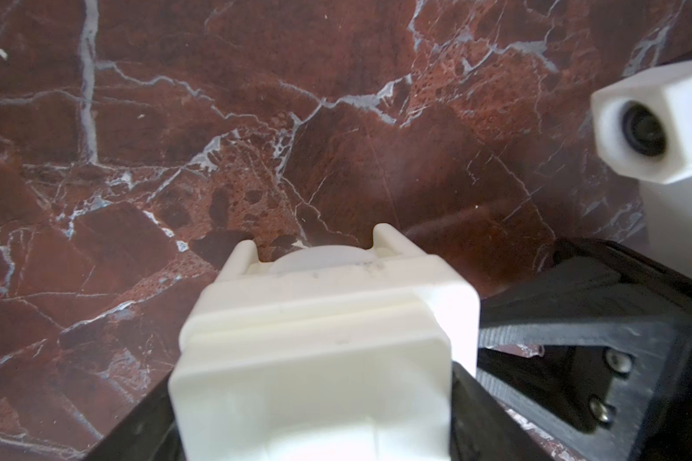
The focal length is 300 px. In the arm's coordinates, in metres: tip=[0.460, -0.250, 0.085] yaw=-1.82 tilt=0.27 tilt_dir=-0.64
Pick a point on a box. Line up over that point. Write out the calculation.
Box: pixel (309, 337)
Where the gripper would land: (319, 378)
Gap right in the picture: about -0.003 m
Gap up in the picture: about 0.022 m
Picture right, in the arm's axes = (cos(yaw), sin(yaw)) = (cos(-1.82), sin(-1.82)) = (-0.247, -0.969)
Picture up, in the arm's axes = (-sin(yaw), cos(yaw)) = (0.969, -0.247)
Move = gap right * picture right + gap up * picture up = -0.003 * (-0.247, -0.969) + 0.022 * (0.969, -0.247) = (0.022, -0.003) m
Goal = tip + move = (0.460, -0.250) + (0.022, -0.003) = (0.482, -0.253) m
Distance to move = sqrt(0.022^2 + (-0.003)^2) = 0.022 m
Already lined up (within 0.02 m)? 0.022 >= 0.02, so no
